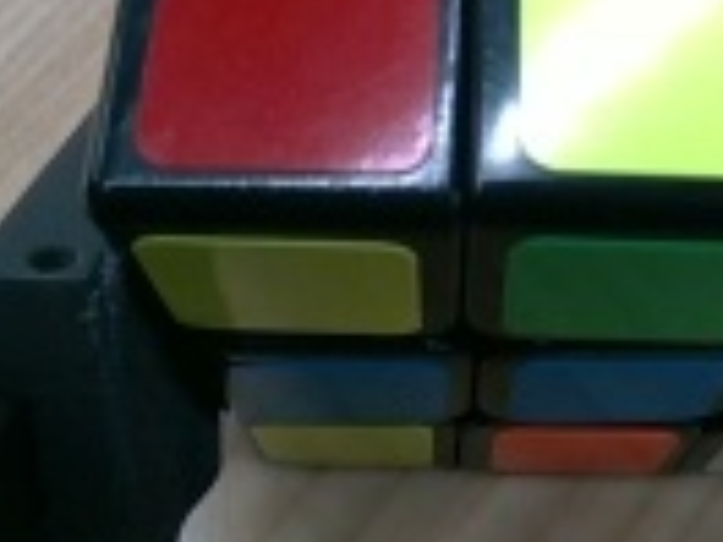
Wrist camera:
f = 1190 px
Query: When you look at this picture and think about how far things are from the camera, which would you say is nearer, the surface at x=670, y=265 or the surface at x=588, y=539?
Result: The surface at x=670, y=265.
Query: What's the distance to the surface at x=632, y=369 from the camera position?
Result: 0.073 m.
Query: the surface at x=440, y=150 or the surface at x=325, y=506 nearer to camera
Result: The surface at x=440, y=150.
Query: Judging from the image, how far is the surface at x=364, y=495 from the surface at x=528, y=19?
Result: 0.060 m.
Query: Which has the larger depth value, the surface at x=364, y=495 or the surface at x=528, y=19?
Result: The surface at x=364, y=495.
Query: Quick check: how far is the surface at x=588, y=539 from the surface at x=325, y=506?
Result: 0.023 m.
